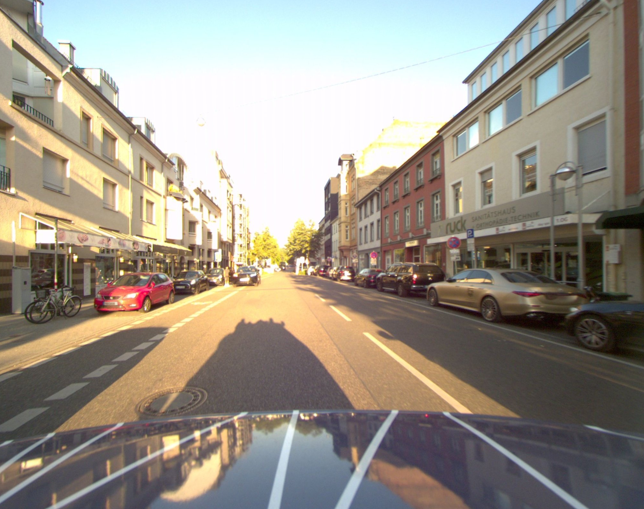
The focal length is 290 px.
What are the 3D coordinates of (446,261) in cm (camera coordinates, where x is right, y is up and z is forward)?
(768, -48, 1908)

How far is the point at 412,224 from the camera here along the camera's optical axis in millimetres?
23781

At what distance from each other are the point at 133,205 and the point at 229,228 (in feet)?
100

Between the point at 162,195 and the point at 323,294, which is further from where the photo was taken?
the point at 162,195

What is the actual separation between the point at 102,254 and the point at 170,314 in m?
8.36

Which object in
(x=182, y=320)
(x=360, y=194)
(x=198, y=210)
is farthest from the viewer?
(x=360, y=194)

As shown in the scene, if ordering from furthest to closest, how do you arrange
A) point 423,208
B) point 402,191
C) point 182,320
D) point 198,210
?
point 198,210 → point 402,191 → point 423,208 → point 182,320

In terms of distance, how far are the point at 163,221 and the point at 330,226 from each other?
4140cm

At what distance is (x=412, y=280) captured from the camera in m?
14.2

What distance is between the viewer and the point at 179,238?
24.4m

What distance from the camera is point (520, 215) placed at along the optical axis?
11840 millimetres

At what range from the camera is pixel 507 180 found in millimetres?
14163

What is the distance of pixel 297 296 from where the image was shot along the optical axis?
1476 cm

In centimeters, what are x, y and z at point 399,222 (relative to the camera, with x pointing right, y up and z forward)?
(679, 284, 2700)

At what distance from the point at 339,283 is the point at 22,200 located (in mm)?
21675

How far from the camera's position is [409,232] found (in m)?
24.5

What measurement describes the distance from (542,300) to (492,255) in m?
12.8

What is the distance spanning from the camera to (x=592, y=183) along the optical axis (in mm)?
10559

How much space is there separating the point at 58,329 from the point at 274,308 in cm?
666

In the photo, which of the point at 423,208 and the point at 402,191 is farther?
the point at 402,191

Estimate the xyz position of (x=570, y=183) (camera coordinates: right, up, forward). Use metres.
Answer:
(8.75, 2.49, 11.33)

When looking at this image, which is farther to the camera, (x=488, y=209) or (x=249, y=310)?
(x=488, y=209)

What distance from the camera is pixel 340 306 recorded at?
37.4ft
